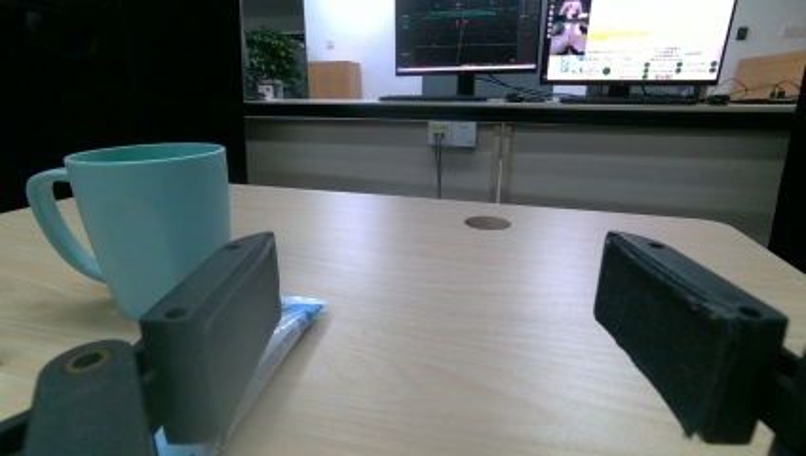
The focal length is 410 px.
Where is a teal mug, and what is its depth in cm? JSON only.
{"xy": [149, 187], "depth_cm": 22.4}
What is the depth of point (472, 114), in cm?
108.3
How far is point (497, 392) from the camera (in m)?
0.20
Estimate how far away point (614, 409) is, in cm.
18.5
